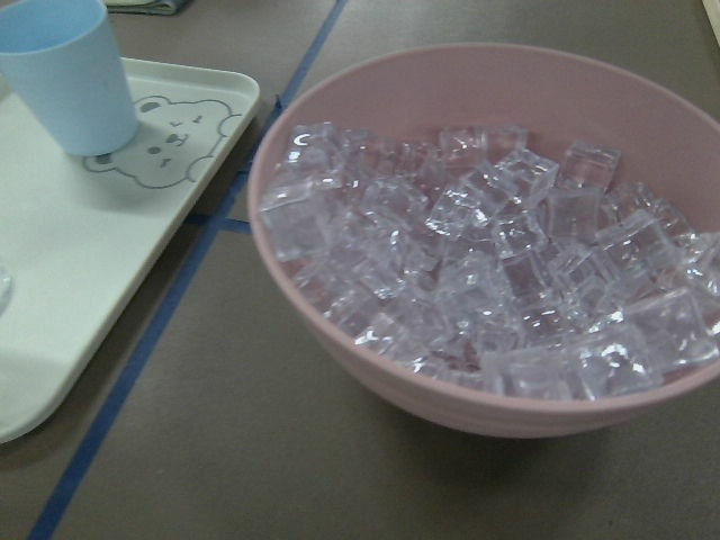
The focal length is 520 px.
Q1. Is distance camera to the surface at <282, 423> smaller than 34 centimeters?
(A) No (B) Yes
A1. B

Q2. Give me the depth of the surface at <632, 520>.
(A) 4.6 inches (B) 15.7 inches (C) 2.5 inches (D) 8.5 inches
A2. D

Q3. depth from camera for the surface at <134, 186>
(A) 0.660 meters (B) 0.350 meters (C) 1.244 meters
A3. B

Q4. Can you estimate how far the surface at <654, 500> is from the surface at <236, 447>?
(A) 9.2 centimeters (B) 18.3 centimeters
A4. B

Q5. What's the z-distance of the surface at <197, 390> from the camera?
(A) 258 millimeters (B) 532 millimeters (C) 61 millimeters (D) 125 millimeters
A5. A

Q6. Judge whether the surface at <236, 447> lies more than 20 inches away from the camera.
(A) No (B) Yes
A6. A

